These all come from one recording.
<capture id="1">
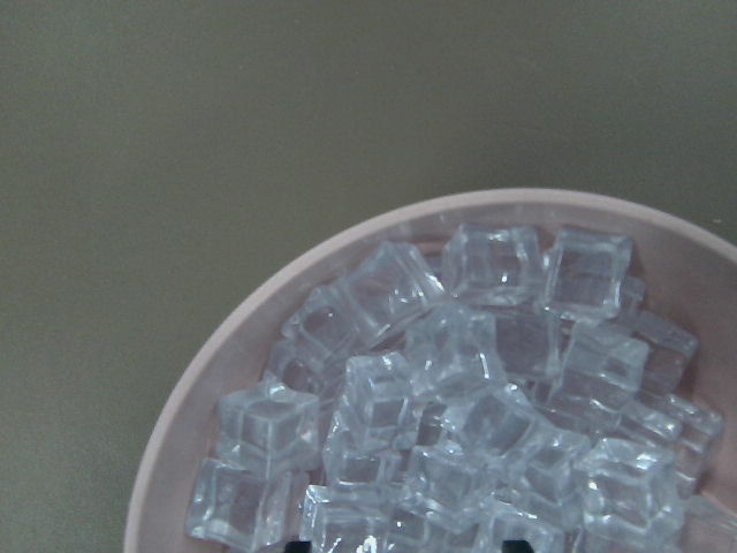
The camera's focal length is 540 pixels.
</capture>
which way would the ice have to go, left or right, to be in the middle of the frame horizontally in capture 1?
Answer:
left
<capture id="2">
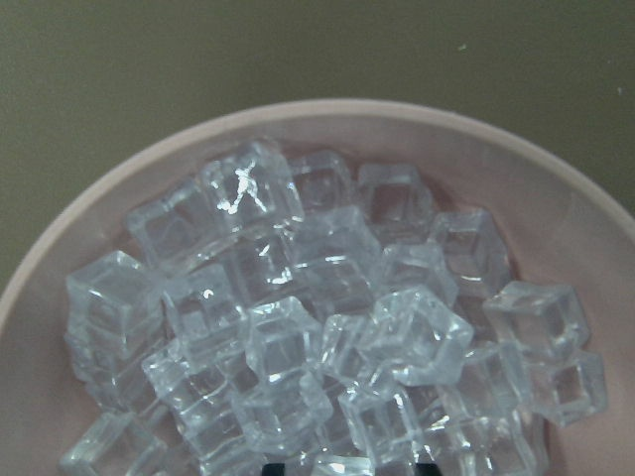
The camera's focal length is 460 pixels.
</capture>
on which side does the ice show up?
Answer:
right
